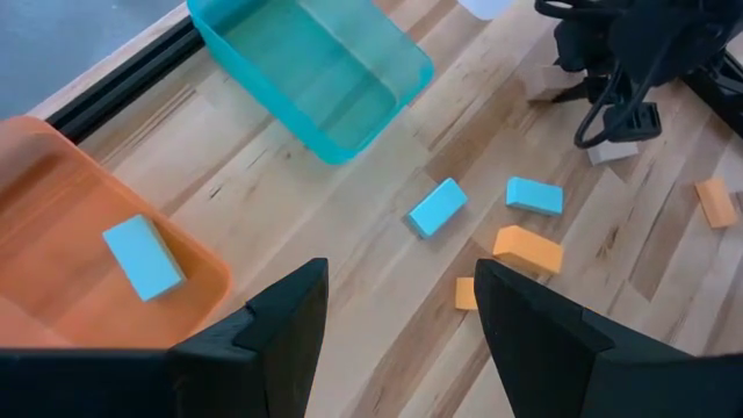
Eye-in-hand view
Which sideways direction should the gripper take to line up with the orange cube at pixel (525,250)?
=> right
Does the teal block at pixel (535,196) have to shift right to be in line with the gripper, which stays put? Write 1 for yes and 0 for no.
=> 0
Give the sideways direction in the photo in which the teal bin at pixel (318,53) must be moved to align with the gripper.
=> right
In the photo, compared with the teal bin at pixel (318,53), is the teal block at pixel (535,196) down or up?
=> down
Within the camera frame, is the teal bin at pixel (318,53) situated up or down from the orange cube at pixel (525,250)?
=> up
